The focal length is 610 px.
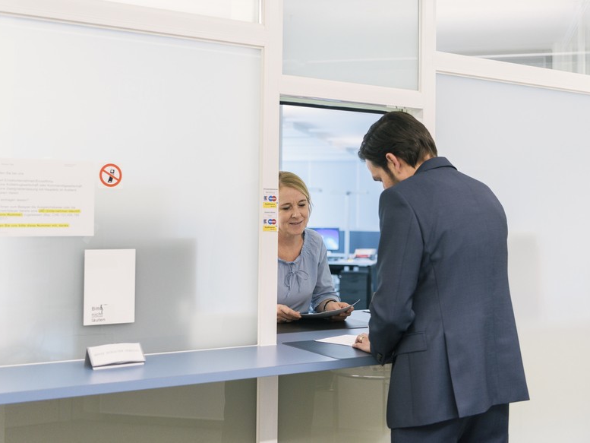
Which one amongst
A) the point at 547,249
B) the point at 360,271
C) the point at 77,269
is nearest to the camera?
the point at 77,269

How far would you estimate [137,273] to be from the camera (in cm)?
199

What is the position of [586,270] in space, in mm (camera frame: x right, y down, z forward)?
(1375, 233, 2925)

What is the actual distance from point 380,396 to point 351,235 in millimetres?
8859

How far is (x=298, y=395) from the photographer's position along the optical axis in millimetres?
2241

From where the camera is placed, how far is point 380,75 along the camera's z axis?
2.44 meters

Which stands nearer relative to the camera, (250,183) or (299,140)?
(250,183)

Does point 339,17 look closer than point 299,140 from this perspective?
Yes

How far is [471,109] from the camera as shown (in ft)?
8.65

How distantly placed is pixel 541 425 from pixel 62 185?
2.27 meters

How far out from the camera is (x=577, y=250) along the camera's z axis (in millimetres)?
2902

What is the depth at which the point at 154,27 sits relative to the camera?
2008 millimetres

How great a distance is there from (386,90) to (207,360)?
124 cm

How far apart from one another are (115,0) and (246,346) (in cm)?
124

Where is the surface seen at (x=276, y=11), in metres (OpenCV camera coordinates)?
(-0.07, -0.75, 2.20)

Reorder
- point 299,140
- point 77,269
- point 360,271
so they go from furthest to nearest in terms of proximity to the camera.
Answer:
point 299,140 → point 360,271 → point 77,269

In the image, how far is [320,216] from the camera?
11439 millimetres

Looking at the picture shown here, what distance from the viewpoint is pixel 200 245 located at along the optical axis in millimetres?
2087

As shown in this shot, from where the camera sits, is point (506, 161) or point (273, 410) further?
point (506, 161)

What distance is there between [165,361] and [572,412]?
1984 mm

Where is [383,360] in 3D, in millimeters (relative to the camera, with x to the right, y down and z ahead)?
(272, 429, 1901)

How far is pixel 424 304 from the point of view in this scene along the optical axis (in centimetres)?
175

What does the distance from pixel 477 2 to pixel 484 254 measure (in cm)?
149
